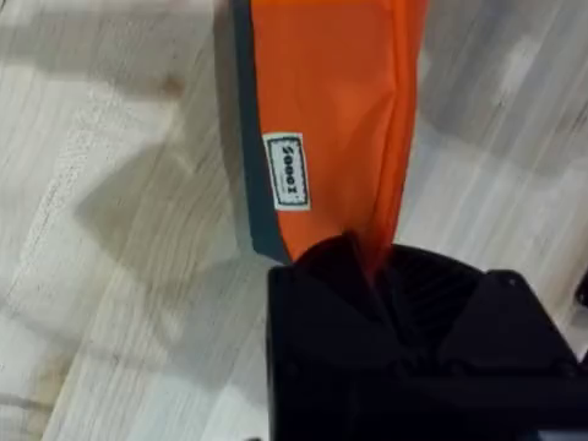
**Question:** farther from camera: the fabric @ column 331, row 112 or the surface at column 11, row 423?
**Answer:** The surface at column 11, row 423, it's more distant.

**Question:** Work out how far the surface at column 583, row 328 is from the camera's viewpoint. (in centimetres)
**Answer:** 36.4 cm from the camera.

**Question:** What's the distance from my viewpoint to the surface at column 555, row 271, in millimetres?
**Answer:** Approximately 342 mm.

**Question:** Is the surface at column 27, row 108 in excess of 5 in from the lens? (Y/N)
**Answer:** Y.

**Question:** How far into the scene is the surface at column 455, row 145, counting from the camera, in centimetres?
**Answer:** 29.5 cm, roughly.

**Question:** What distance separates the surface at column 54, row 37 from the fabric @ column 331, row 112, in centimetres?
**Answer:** They're about 14.2 cm apart.

